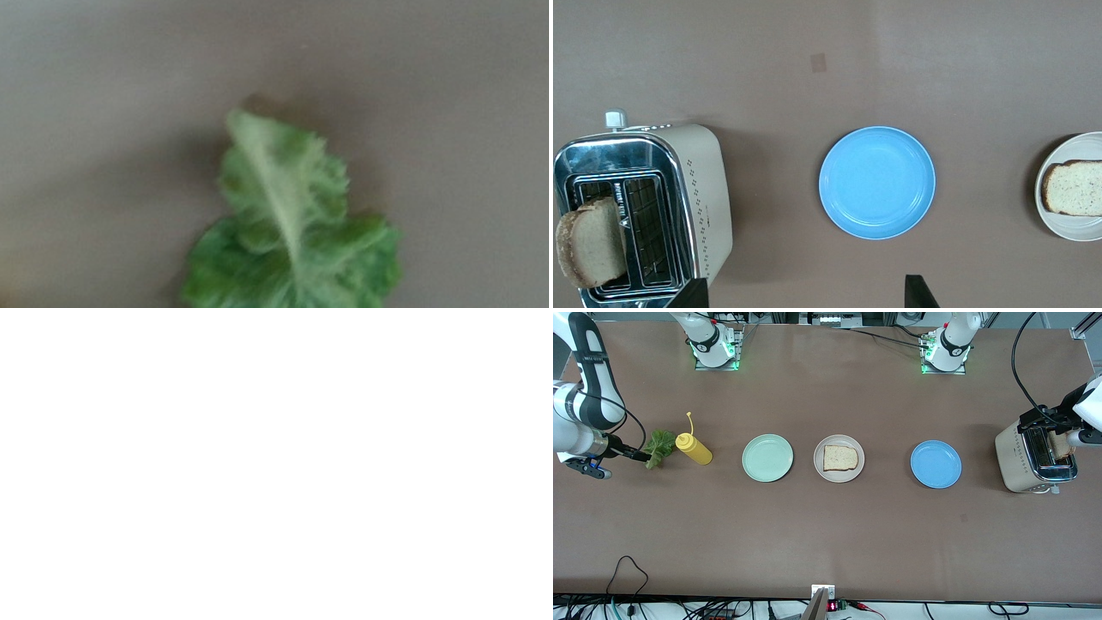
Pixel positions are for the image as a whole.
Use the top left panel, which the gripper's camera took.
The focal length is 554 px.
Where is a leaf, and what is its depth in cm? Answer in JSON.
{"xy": [289, 260], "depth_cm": 27.6}
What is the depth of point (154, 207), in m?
0.281
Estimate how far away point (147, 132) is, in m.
0.267
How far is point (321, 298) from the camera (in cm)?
28.4
